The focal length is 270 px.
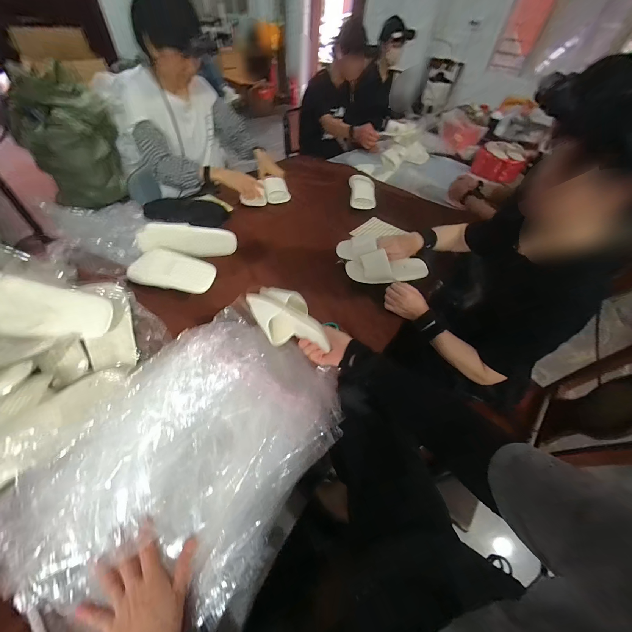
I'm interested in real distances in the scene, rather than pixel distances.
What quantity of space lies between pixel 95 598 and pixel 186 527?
4.85 inches

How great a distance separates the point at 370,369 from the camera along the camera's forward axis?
1.635 feet

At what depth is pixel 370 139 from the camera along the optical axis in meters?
1.417

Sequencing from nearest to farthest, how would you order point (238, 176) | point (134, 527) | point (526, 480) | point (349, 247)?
point (526, 480)
point (134, 527)
point (349, 247)
point (238, 176)

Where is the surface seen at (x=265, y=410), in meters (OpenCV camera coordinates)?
(-0.092, 0.171, 0.481)

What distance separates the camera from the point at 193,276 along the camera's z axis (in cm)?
67.7

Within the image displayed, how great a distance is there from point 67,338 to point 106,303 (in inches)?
3.76

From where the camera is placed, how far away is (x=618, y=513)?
0.616 ft

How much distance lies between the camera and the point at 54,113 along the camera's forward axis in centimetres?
179.7

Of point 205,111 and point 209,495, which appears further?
point 205,111

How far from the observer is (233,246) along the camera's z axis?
2.684 feet

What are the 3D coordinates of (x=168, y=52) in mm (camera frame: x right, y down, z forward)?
(-495, -879, 894)

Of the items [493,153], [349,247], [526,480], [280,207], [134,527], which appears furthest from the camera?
[493,153]

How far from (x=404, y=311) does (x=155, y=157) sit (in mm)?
1025

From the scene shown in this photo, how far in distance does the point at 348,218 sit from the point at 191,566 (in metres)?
0.977

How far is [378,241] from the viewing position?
783mm

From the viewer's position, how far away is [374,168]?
5.030 feet

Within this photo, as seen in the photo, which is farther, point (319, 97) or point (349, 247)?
point (319, 97)

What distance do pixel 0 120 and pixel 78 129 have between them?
0.485 meters

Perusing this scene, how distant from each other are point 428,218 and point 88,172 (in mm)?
2521

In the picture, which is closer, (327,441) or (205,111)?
(327,441)

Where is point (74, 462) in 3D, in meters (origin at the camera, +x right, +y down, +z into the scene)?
(-0.360, 0.218, 0.398)

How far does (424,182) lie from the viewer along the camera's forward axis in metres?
1.535
